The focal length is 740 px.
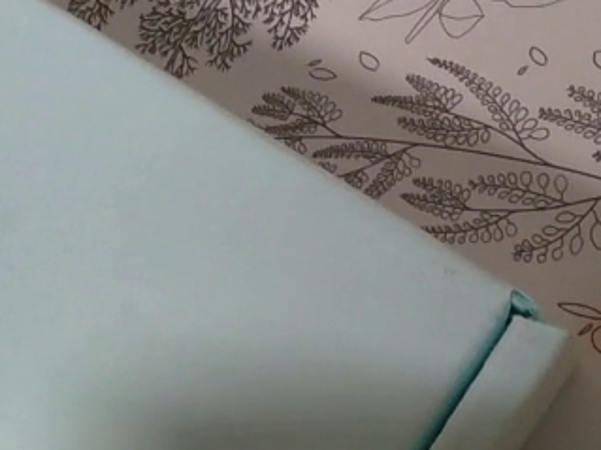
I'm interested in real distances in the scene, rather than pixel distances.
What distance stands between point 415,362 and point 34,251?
64 mm

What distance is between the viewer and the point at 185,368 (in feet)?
0.334

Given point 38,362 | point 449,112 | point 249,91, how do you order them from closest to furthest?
point 38,362 → point 449,112 → point 249,91

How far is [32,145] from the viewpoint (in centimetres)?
12.5

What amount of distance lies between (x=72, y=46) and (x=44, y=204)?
0.028 metres

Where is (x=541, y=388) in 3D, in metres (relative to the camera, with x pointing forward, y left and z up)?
(0.086, -0.029, -0.020)

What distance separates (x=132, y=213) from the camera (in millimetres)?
113

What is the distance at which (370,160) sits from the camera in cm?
14.5

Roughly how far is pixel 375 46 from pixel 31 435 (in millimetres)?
96

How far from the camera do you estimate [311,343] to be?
0.311 ft

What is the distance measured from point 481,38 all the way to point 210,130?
6.2cm

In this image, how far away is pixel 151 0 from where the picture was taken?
18.2 centimetres

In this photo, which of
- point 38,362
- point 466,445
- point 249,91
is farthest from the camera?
point 249,91

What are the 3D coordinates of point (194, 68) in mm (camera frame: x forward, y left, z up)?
(171, 23, 35)

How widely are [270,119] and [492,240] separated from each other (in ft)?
0.181

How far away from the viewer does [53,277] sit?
116mm

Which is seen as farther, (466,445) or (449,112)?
(449,112)

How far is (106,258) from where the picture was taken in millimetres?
113

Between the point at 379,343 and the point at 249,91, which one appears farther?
the point at 249,91

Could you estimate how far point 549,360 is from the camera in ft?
0.276

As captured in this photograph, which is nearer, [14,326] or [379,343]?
[379,343]

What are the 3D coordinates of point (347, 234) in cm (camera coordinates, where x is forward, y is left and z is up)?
(9.7, -0.6, -0.1)
